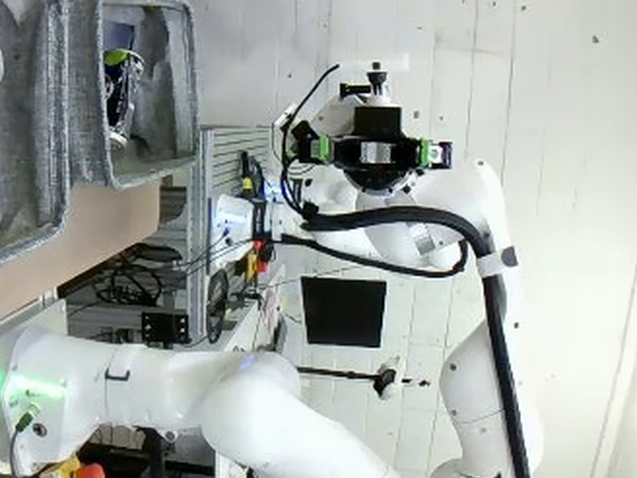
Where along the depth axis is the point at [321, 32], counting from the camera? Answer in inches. 142.5 in.
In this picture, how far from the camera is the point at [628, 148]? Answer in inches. 134.5 in.
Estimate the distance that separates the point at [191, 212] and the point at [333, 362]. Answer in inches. 74.2 in.
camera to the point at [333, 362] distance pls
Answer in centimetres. 365.3 cm.
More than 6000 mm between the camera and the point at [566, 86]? No.
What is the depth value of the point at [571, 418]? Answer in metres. 3.618 m.
